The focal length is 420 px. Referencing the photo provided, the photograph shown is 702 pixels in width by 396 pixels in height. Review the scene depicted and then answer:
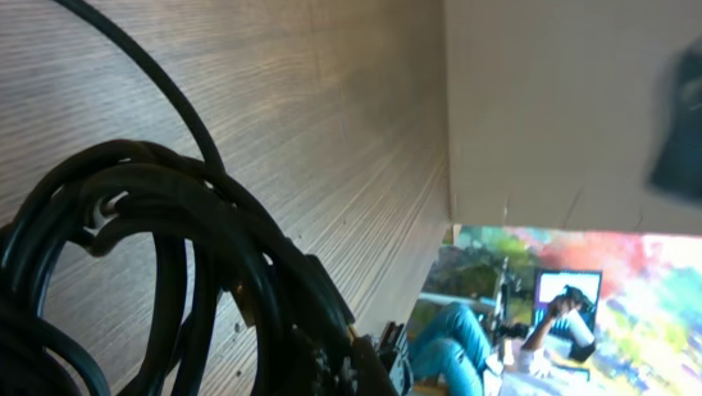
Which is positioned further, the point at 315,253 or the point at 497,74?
the point at 497,74

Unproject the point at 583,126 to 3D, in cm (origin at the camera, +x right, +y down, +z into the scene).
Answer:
(40.2, -12.4, 72.8)

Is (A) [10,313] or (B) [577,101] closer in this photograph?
(A) [10,313]

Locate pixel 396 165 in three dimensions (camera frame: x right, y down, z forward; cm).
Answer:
(5.9, -4.2, 55.1)

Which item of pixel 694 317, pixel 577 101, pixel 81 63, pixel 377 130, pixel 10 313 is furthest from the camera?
pixel 694 317

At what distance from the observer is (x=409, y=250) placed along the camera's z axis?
0.632m

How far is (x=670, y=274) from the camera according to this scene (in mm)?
2147

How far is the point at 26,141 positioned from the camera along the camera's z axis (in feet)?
0.511

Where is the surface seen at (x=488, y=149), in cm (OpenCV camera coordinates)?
(26.4, -9.3, 80.7)

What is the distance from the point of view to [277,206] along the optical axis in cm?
31.1

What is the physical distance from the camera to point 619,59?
0.669 metres

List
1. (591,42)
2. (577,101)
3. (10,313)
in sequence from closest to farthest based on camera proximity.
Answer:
1. (10,313)
2. (591,42)
3. (577,101)

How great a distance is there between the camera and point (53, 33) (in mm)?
163

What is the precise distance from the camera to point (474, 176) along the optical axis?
0.841m

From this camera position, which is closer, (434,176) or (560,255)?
(434,176)

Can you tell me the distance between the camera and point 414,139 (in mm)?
615

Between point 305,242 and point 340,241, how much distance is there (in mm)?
67

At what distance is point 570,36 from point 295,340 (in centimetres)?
75.0

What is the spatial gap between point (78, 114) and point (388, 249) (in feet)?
1.377

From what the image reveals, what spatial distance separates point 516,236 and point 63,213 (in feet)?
8.335

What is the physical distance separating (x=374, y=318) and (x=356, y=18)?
13.55 inches

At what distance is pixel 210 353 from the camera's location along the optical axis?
0.253 meters

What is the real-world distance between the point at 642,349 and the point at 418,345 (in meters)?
1.430
